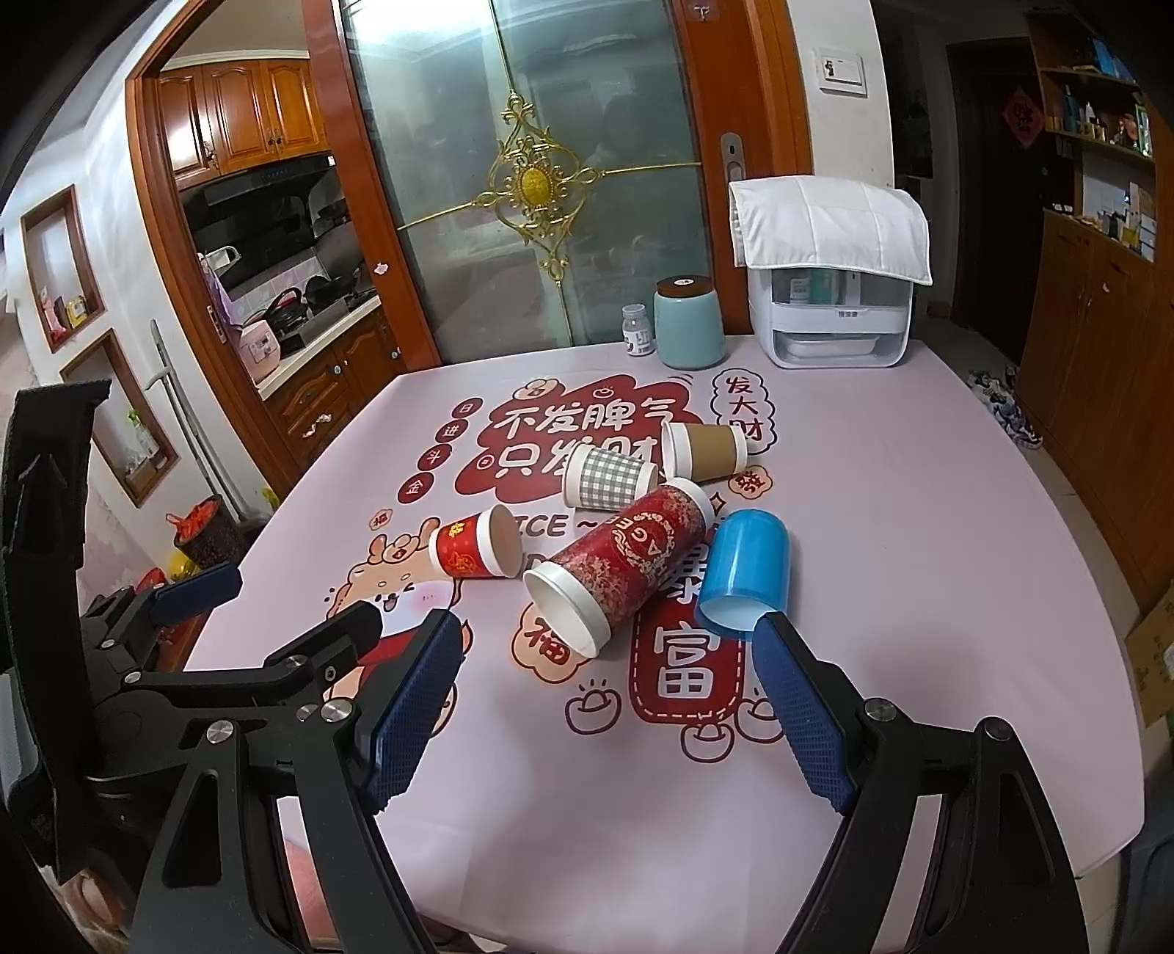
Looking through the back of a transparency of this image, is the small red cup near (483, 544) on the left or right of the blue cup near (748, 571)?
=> Right
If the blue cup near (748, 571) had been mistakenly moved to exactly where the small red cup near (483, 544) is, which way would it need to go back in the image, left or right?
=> Right
